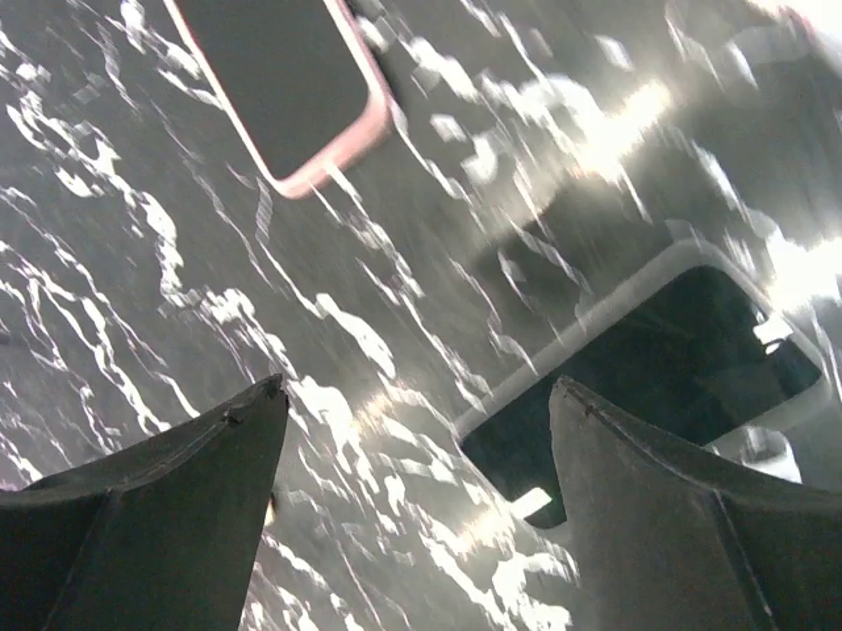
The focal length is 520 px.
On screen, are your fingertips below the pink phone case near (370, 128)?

Yes.

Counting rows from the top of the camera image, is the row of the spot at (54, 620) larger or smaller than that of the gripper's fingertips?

The row number is larger for the spot at (54, 620).

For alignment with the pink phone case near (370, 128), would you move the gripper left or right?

Easy: left.

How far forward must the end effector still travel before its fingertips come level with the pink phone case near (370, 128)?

0.128 m or so.

